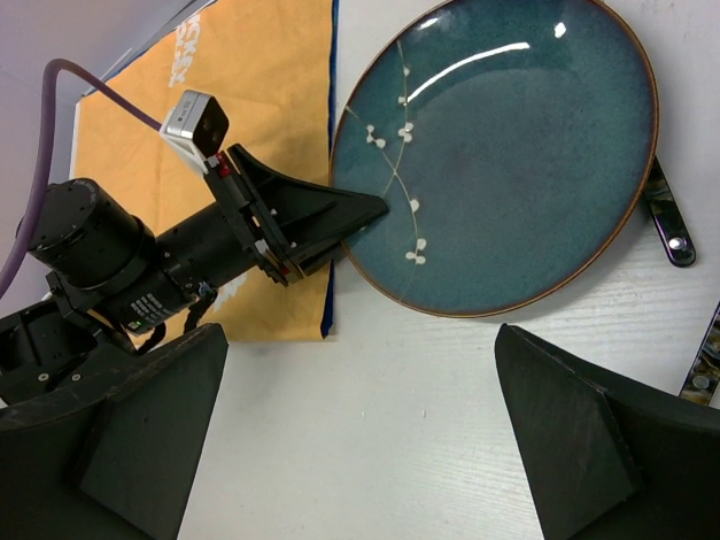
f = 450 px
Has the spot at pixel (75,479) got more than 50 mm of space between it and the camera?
Yes.

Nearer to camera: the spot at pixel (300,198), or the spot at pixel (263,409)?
The spot at pixel (300,198).

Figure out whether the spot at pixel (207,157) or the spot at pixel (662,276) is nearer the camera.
The spot at pixel (662,276).

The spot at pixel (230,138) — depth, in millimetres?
483 mm.

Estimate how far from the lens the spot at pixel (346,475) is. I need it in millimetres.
345 mm.

